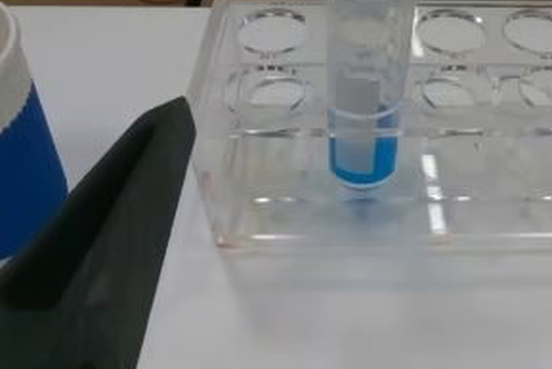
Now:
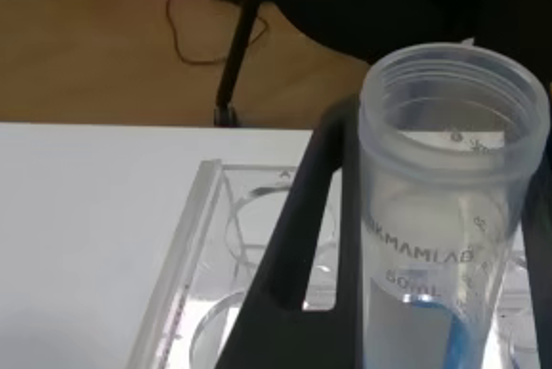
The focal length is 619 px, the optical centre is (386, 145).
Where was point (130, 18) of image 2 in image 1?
out of view
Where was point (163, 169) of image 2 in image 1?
[169, 36]
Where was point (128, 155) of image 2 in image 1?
[140, 28]
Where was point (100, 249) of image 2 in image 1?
[128, 89]
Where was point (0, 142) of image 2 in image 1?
[31, 21]
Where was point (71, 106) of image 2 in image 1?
hidden
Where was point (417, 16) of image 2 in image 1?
out of view
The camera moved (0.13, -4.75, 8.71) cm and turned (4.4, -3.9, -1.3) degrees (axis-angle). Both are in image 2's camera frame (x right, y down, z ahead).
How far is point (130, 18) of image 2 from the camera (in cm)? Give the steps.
Match in image 1: out of view, so can't triangulate
Depth by eye ≈ 176.1 cm
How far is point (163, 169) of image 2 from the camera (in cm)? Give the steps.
Match in image 1: (169, 36)
Lens distortion: small
Corrected for the turn = (169, 36) rotated by (-4.4, 3.9, 1.3) degrees = (219, 82)
Shift in y = 82 − 169 = -87 px
Pixels from centre = 82 − 145 = -63 px
Depth = (focal length × move down − pixels from centre × move ahead) / shift = (619 × (-4.75) − (-63) × 8.71) / (-87) = (-2940.25 − (-548.73)) / (-87) = -2391.52 / (-87) = 27.5 cm
